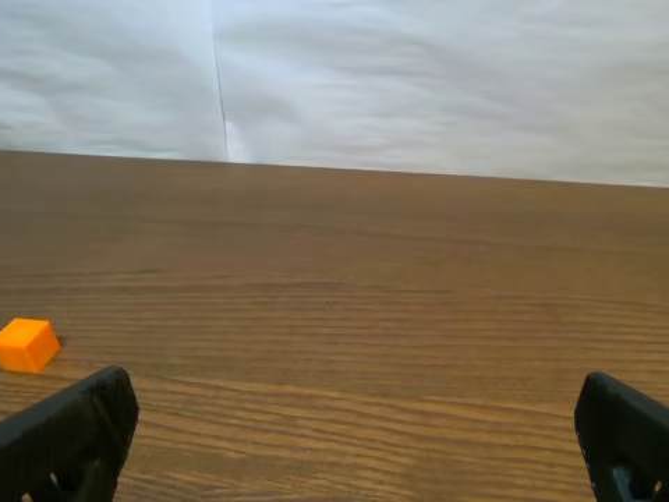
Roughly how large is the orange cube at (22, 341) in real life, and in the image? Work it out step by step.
Physical size ≈ 3.9 cm
Edges: (7, 325), (45, 367)
Size in pixels = √((45 - 7)² + (367 - 325)²) = 57 px
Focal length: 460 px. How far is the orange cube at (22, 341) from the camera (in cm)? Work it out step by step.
Depth = focal length · physical size / size in pixels = 460 · 3.9 / 57 = 31.5 cm
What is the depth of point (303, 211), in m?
0.53
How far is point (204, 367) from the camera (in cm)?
32.9
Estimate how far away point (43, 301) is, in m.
0.39
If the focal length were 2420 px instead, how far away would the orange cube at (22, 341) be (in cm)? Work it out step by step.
Depth = focal length · physical size / size in pixels = 2420 · 3.9 / 57 = 165.6 cm
